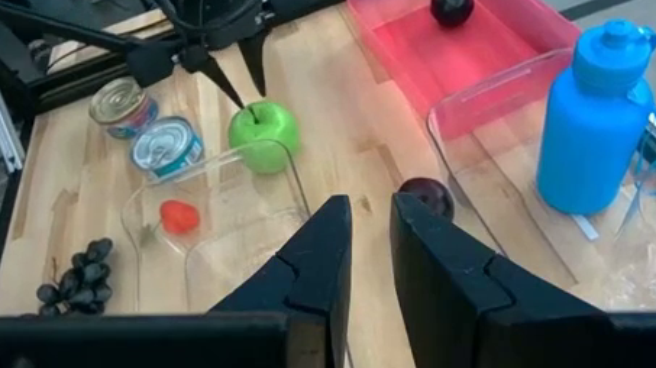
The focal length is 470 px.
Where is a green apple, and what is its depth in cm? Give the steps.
Position in the image: (264, 122)
Edge pixels: (240, 111), (287, 158)
Size in pixels = √((287 − 240)² + (158 − 111)²) = 66 px
Real size ≈ 7.6 cm
Depth = focal length × real size ÷ size in pixels = 470 × 7.6 ÷ 66 = 54.1 cm
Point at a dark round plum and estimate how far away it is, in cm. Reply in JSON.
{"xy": [453, 0], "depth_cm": 61.6}
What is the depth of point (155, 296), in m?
0.496
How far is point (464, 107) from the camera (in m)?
0.467
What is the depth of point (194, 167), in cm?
59.6
